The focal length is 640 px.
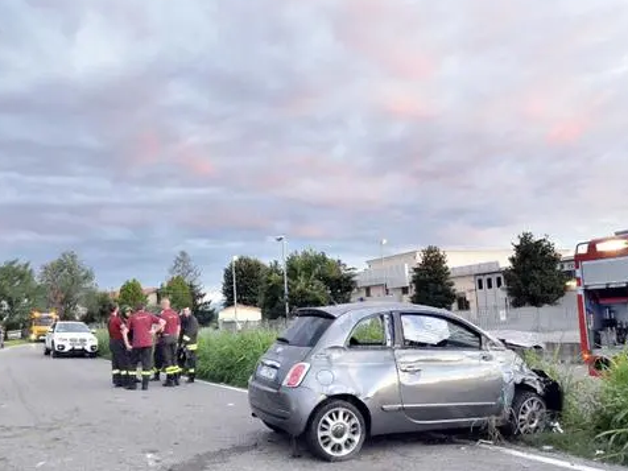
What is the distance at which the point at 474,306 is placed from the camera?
5156cm

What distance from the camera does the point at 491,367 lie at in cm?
726

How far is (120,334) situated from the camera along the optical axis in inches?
542

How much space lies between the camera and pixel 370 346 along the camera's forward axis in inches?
269

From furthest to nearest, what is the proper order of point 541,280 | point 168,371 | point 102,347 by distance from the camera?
point 541,280 > point 102,347 > point 168,371

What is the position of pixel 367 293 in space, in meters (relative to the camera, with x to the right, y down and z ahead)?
(5.10, 5.86, 63.79)

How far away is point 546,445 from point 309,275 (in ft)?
157

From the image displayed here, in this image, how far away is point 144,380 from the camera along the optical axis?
1341 centimetres

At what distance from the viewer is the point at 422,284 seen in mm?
47359

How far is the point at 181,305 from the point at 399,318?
5821 cm

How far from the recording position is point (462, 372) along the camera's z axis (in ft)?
23.2

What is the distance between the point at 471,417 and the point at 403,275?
5170 centimetres

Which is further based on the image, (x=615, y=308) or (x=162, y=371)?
(x=162, y=371)

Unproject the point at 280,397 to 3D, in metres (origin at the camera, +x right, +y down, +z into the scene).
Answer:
(-0.35, 1.69, 6.52)

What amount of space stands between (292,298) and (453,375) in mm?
45312

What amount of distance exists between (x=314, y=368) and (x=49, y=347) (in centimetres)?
2712

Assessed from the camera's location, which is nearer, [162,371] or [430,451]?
[430,451]

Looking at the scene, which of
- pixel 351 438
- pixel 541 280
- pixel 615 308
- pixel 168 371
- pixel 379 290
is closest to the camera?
pixel 351 438

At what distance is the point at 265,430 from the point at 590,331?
6.65m

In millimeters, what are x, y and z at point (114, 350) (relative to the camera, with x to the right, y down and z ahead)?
(-4513, 2600, 13893)

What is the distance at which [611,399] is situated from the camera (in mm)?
7216

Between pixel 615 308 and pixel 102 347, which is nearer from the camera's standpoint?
pixel 615 308

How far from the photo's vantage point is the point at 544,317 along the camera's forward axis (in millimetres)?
31099
